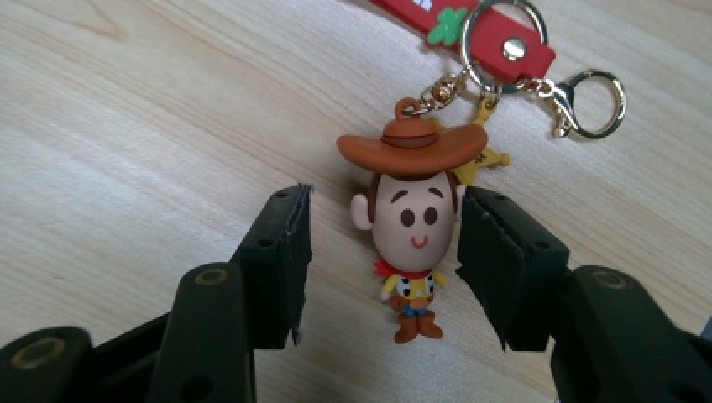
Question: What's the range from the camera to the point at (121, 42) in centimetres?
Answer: 11.3

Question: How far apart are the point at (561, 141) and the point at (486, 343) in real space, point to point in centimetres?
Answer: 7.6

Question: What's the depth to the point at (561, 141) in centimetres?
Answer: 12.5

